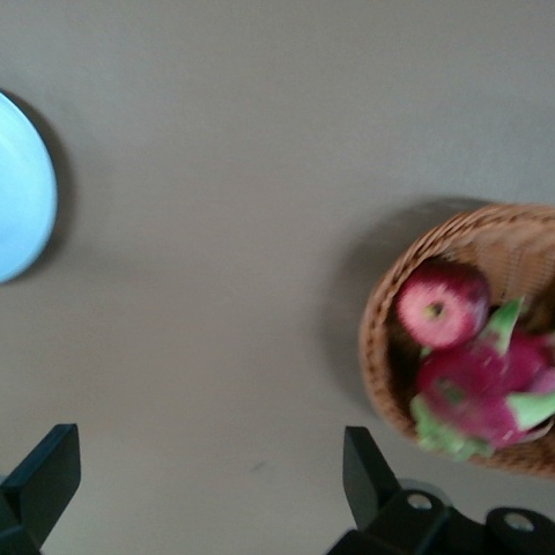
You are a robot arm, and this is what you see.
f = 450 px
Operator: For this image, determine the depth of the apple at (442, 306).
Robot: Looks like 36.0 centimetres.
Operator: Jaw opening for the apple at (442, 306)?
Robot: Roughly 7.1 centimetres.
